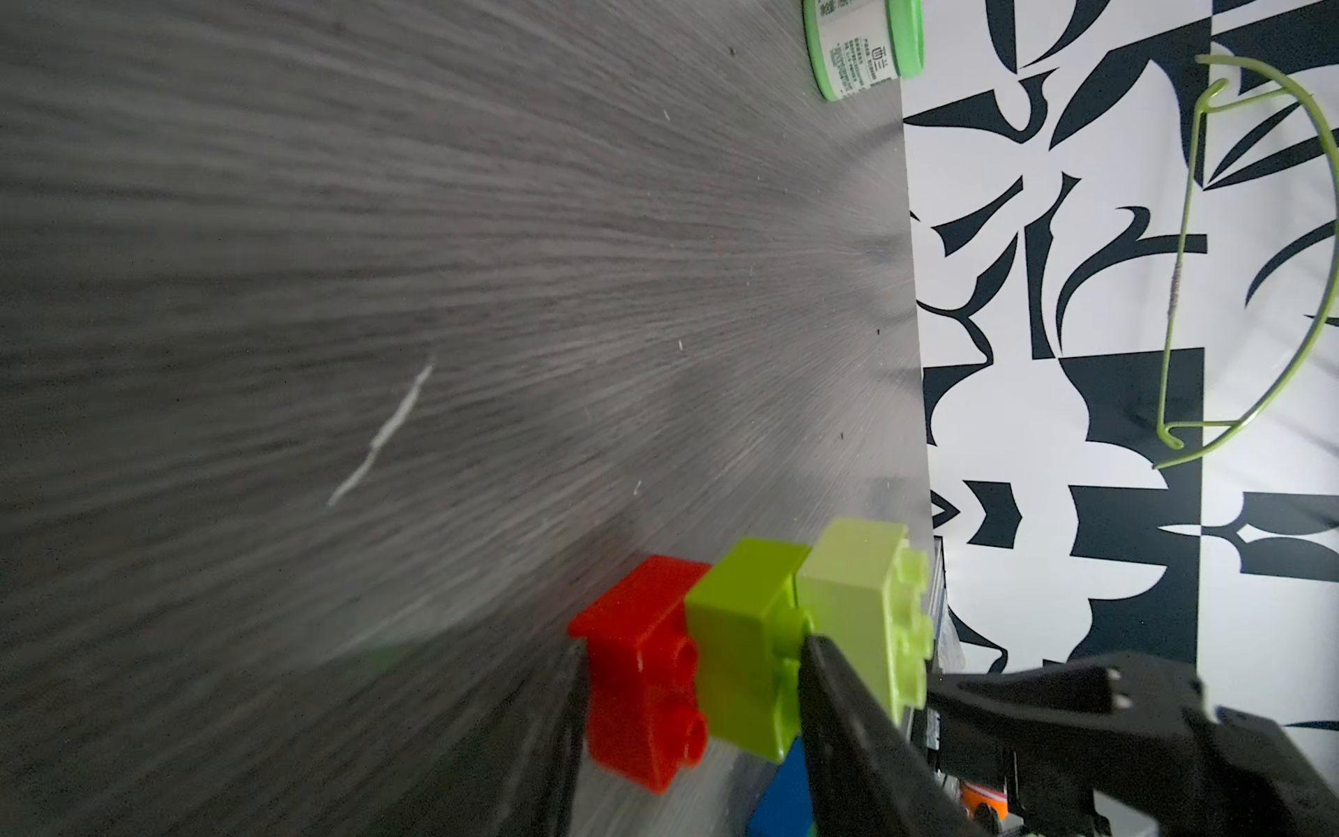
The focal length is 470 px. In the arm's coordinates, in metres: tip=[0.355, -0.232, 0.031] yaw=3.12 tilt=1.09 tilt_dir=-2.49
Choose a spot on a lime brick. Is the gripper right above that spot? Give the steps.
Lime brick: at (747, 637)
Spot straight below the gripper: (675, 672)
Error right in the picture ≈ -0.001 m
Error up in the picture ≈ 0.010 m
Picture right, in the arm's axes = (cos(yaw), sin(yaw)) = (cos(3.12), sin(3.12)) = (-1.000, 0.022)
Picture up, in the arm's axes = (-sin(yaw), cos(yaw)) = (-0.022, -1.000)
Move = error right · picture right + error up · picture up = -0.001 · (-1.000, 0.022) + 0.010 · (-0.022, -1.000) = (0.001, -0.010) m
Goal = tip + move = (0.355, -0.232) + (0.001, -0.010) = (0.356, -0.242) m
Length of the move = √(0.001² + (-0.010)²) = 0.010 m
Lined up (within 0.02 m)? 0.010 < 0.02, so yes
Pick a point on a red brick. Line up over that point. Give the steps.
Red brick: at (638, 674)
Spot straight below the gripper: (675, 672)
Error right in the picture ≈ -0.014 m
Error up in the picture ≈ 0.005 m
Picture right, in the arm's axes = (cos(yaw), sin(yaw)) = (cos(3.12), sin(3.12)) = (-1.000, 0.022)
Picture up, in the arm's axes = (-sin(yaw), cos(yaw)) = (-0.022, -1.000)
Move = error right · picture right + error up · picture up = -0.014 · (-1.000, 0.022) + 0.005 · (-0.022, -1.000) = (0.014, -0.005) m
Goal = tip + move = (0.355, -0.232) + (0.014, -0.005) = (0.369, -0.237) m
Length of the move = √(0.014² + (-0.005)²) = 0.015 m
Lined up already (within 0.02 m)? 0.015 < 0.02, so yes
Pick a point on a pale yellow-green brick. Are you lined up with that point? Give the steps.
Pale yellow-green brick: at (861, 601)
Spot straight below the gripper: (675, 672)
Error right in the picture ≈ 0.012 m
Error up in the picture ≈ 0.015 m
Picture right, in the arm's axes = (cos(yaw), sin(yaw)) = (cos(3.12), sin(3.12)) = (-1.000, 0.022)
Picture up, in the arm's axes = (-sin(yaw), cos(yaw)) = (-0.022, -1.000)
Move = error right · picture right + error up · picture up = 0.012 · (-1.000, 0.022) + 0.015 · (-0.022, -1.000) = (-0.012, -0.015) m
Goal = tip + move = (0.355, -0.232) + (-0.012, -0.015) = (0.343, -0.247) m
Length of the move = √((-0.012)² + (-0.015)²) = 0.019 m
Lined up (within 0.02 m)? 0.019 < 0.02, so yes
